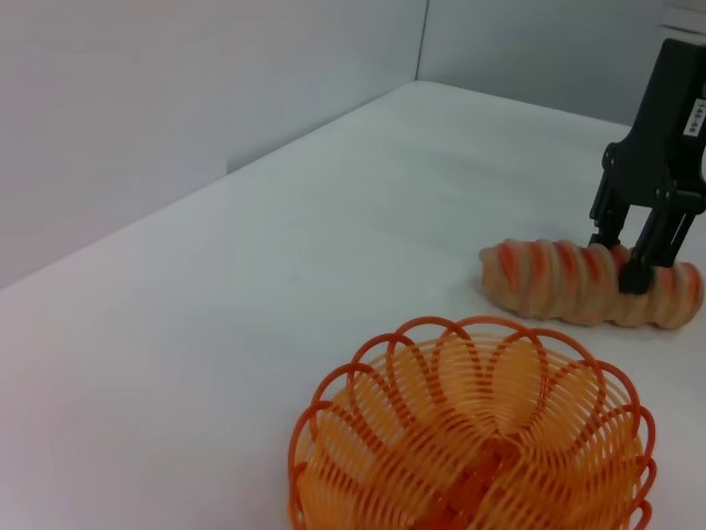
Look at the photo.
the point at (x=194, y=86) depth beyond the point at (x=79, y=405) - 15 centimetres
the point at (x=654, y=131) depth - 37 centimetres
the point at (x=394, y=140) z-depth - 65 centimetres
